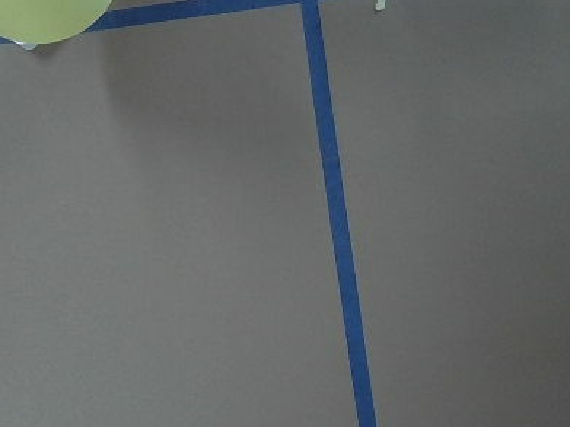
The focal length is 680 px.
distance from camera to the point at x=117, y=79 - 370 mm
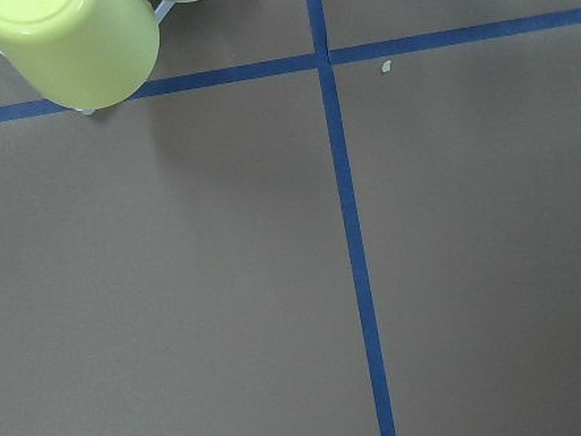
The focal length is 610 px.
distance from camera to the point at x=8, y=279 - 397 mm
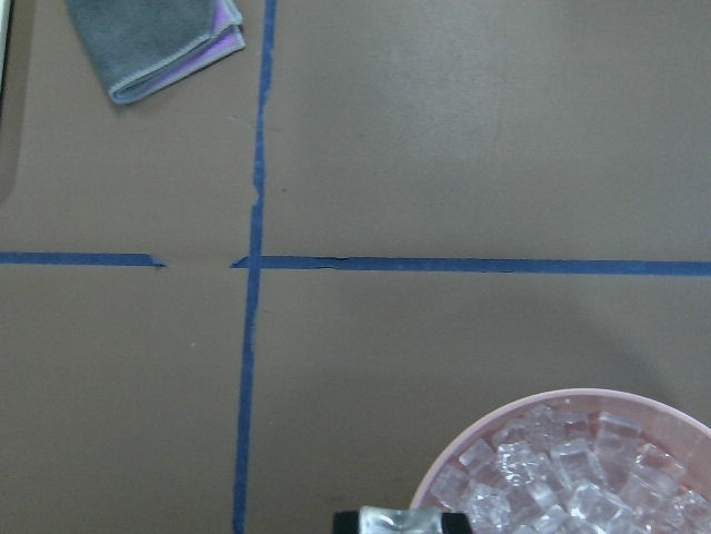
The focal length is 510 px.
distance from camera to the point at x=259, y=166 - 414 mm
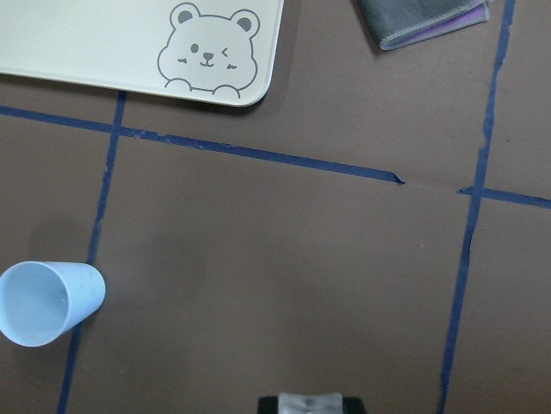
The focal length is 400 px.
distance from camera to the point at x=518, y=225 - 404 mm
